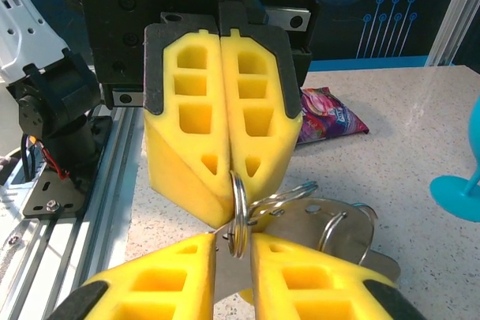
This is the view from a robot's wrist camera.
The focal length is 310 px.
fingertips to the glossy purple-and-pink foil snack packet near column 328, row 118, forward component along the gripper's pointing direction only? Reply in plain English. -> The forward offset of the glossy purple-and-pink foil snack packet near column 328, row 118 from the gripper's fingertips along the approach axis is 0.372 m.
Sideways distance, fingertips to the glossy purple-and-pink foil snack packet near column 328, row 118? Reply in plain English. -> Lining my fingers up with the glossy purple-and-pink foil snack packet near column 328, row 118 takes a sideways move of 0.151 m to the right.
